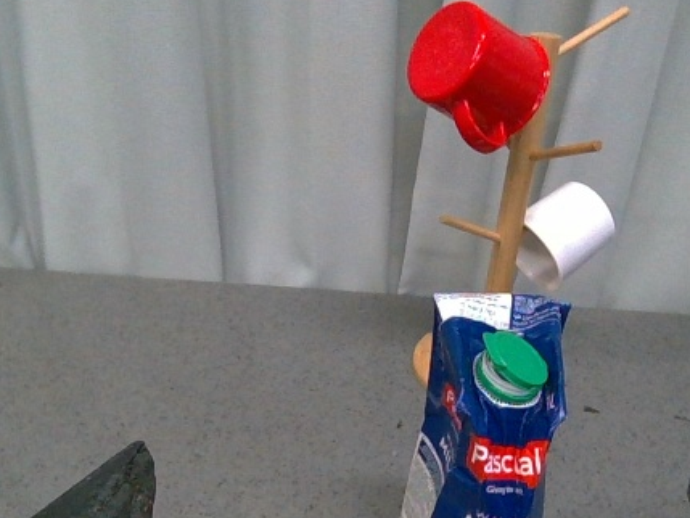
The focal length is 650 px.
What distance is the red cup located at [480, 68] from the robot's fingertips (millimetres)? No need to be exact. -> 354 millimetres
